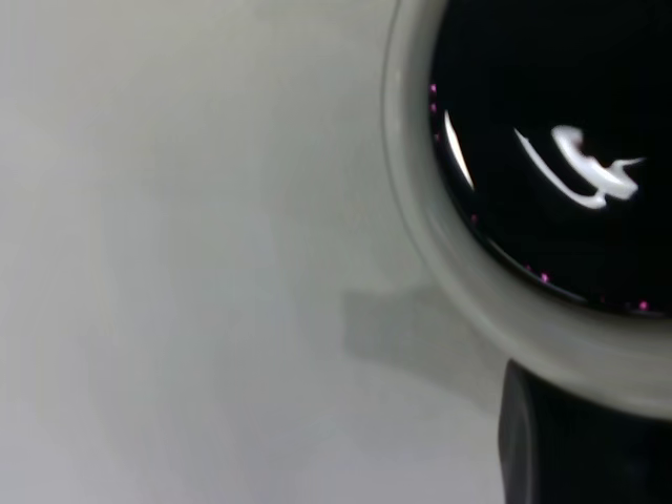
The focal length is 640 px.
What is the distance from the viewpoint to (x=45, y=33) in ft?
1.933

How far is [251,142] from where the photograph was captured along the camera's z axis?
56.7 centimetres

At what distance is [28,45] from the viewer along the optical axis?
594 millimetres

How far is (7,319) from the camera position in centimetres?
65.6
